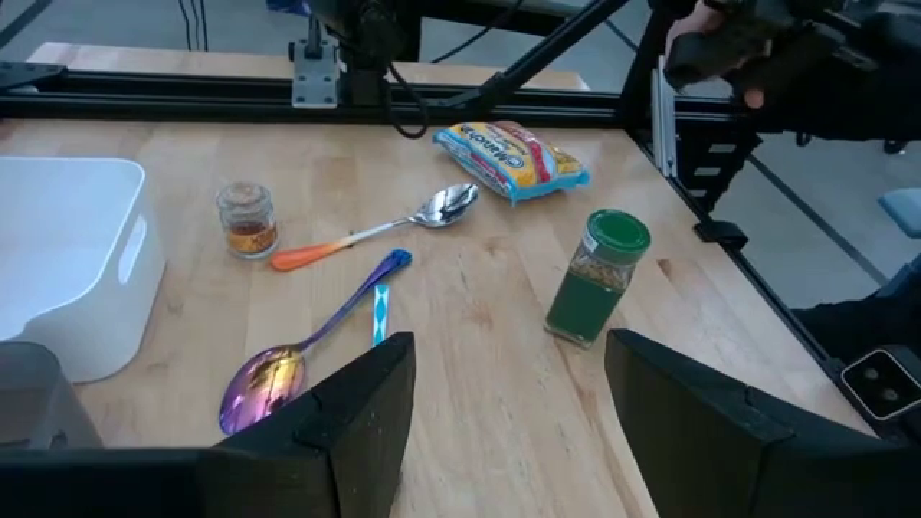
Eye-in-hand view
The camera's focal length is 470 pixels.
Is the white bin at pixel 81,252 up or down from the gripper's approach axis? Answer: Down
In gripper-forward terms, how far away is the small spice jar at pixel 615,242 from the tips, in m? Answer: Around 0.198 meters
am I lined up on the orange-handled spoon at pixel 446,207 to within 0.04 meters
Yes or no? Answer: No
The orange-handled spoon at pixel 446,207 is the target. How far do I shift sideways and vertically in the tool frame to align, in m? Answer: 0.028 meters left, 0.047 meters down
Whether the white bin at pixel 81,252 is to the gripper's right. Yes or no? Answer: No
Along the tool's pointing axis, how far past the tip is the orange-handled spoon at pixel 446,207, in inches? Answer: Around 13.4 inches
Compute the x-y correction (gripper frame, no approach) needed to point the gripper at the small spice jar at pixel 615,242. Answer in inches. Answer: 3.5 inches right, 1.4 inches down
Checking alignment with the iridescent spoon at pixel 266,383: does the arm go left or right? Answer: Left
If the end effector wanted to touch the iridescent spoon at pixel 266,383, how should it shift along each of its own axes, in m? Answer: 0.139 meters left, 0.121 meters down, 0.161 meters forward
